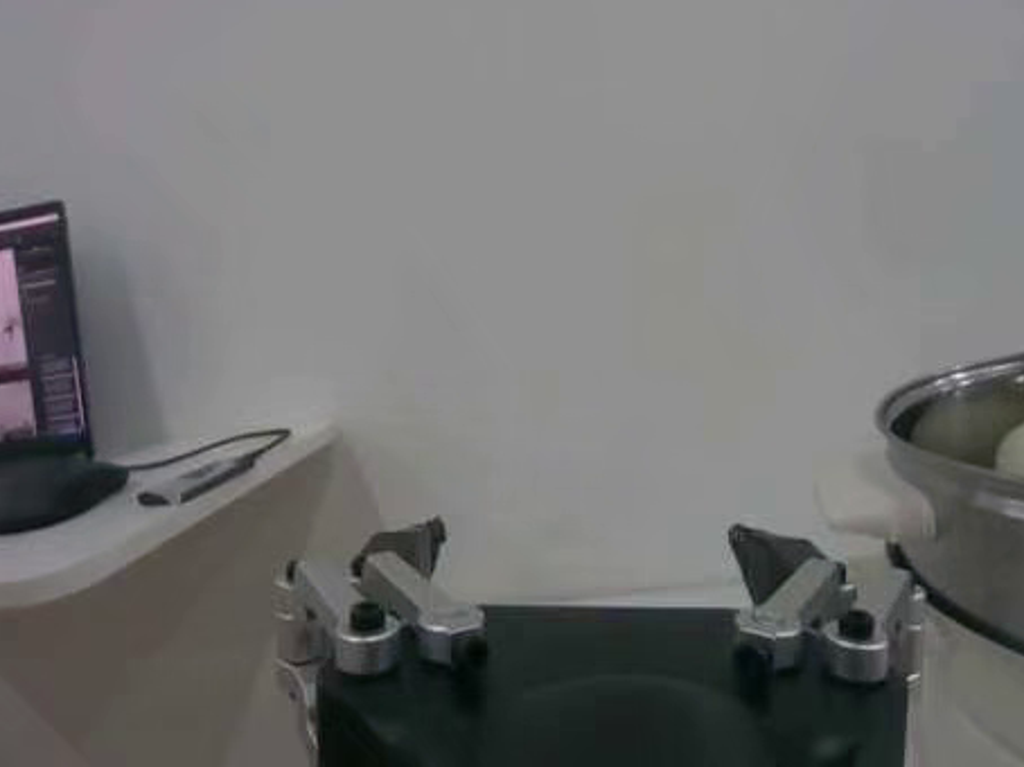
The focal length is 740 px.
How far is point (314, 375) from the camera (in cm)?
74.0
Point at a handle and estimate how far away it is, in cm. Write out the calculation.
Position in the image: (871, 506)
Opposite edges: (817, 494), (919, 494)
Span in the image = 919 - 817 = 102 px
Physical span ≈ 4.8 cm
Distance from the camera = focal length * physical span / span in the image = 740 * 4.8 / 102 = 34.8 cm
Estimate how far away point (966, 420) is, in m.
0.442
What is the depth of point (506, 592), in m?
0.738
